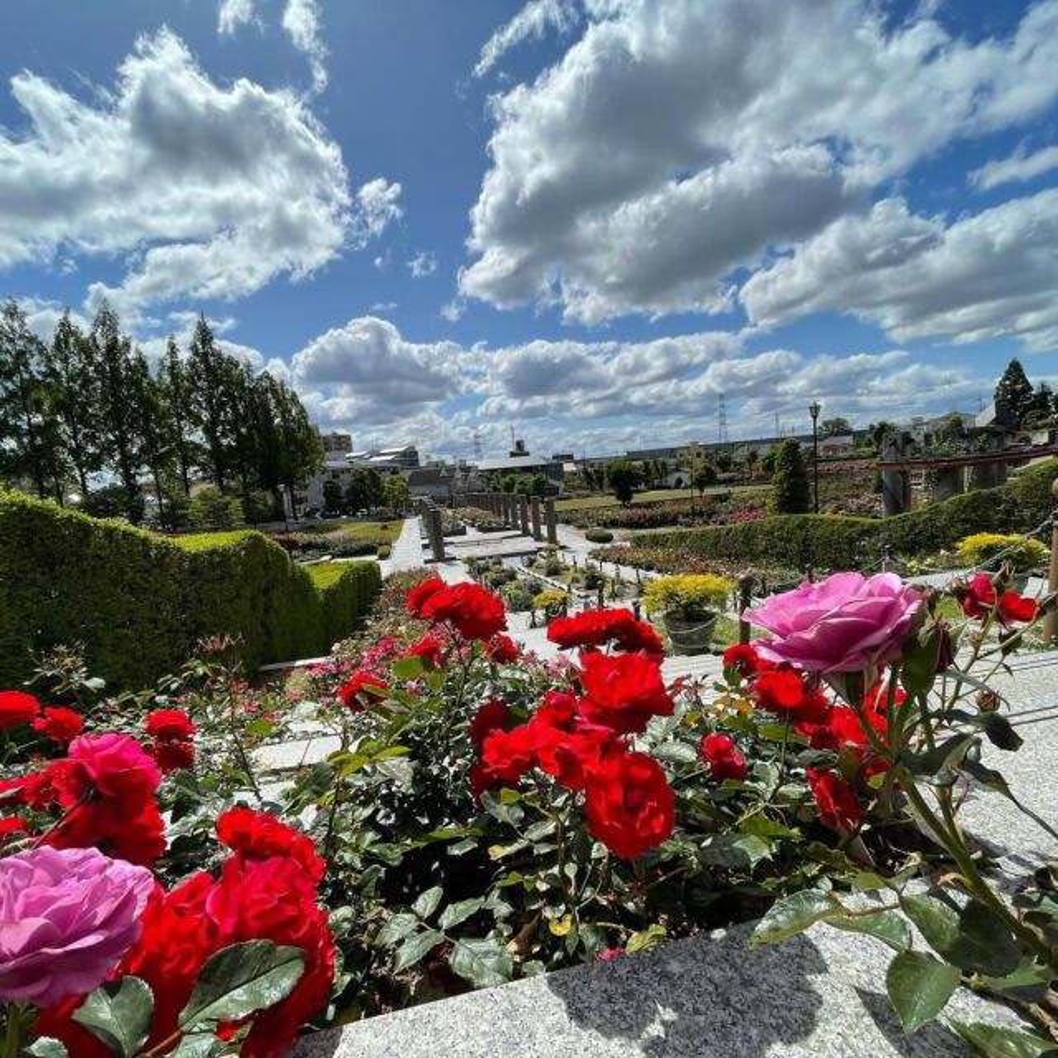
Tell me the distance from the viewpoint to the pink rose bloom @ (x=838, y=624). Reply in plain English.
Its depth is about 0.437 m.
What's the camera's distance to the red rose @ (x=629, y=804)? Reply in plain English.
The red rose @ (x=629, y=804) sits about 0.466 m away.
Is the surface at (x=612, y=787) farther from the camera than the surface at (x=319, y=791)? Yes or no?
no
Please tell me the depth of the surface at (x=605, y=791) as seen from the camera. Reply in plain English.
Roughly 0.465 m.
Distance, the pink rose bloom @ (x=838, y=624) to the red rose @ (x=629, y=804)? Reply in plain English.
Just about 0.184 m.
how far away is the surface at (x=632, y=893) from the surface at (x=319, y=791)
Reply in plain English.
I'd say 0.254 m.
